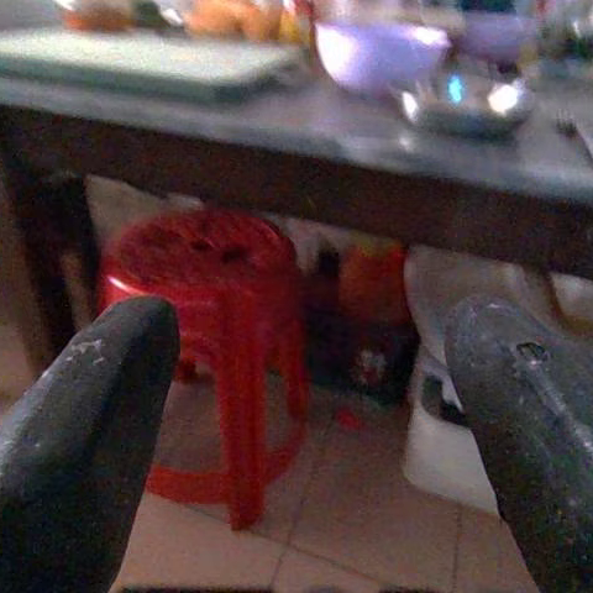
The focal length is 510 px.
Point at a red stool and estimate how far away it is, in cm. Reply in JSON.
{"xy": [220, 264], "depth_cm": 71.2}
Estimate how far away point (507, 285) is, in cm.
100.8
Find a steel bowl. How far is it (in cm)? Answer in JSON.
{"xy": [467, 92], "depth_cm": 50.5}
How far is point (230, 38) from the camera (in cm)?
69.9
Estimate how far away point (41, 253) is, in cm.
68.2
